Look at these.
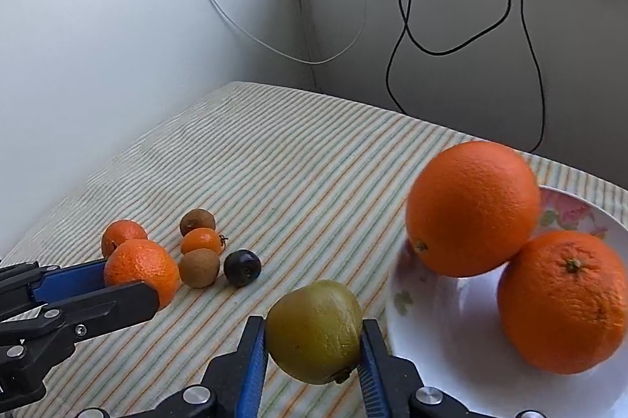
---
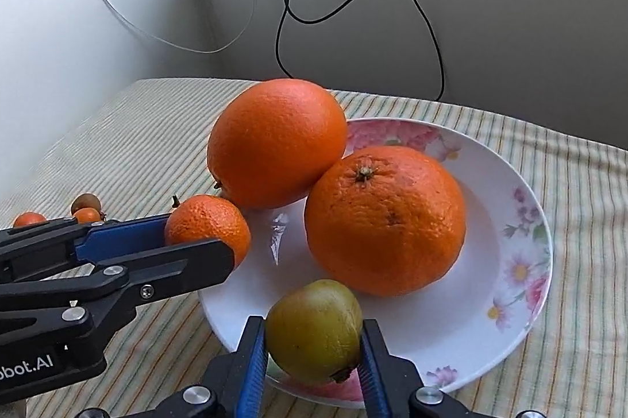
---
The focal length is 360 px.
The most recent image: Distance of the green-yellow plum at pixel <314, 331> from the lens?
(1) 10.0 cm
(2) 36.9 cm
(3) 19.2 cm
1

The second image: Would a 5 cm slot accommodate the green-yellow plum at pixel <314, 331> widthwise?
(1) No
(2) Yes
2

